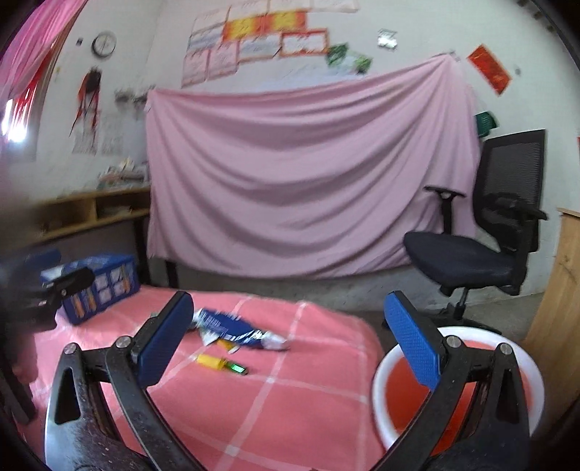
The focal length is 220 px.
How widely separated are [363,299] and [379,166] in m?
0.719

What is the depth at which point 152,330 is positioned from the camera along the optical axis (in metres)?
0.070

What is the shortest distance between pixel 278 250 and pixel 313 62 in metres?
1.036

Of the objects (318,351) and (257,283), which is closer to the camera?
(318,351)

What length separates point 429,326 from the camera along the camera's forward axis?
7.3cm

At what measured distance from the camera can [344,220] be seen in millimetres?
1032

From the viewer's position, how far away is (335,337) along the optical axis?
295 mm

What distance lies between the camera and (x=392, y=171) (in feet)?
3.123

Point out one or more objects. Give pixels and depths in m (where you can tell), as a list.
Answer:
- black office chair (464, 257): 0.533 m
- clock (104, 44)
- pink sheet (308, 181): 1.018 m
- white-rimmed red basin (399, 395): 0.203 m

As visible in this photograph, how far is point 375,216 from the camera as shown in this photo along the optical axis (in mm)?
990

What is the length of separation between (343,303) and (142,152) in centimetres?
169.7

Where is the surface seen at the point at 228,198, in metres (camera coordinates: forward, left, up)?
(1.106, 0.295, 0.168)

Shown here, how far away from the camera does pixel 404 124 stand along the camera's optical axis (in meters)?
0.881

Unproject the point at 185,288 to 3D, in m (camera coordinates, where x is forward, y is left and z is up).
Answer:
(1.380, 0.684, -0.395)

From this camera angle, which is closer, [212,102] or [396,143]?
[396,143]

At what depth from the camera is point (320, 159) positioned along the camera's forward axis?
1004mm

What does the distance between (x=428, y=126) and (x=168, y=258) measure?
161.4cm

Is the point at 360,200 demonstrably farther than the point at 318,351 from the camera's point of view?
Yes
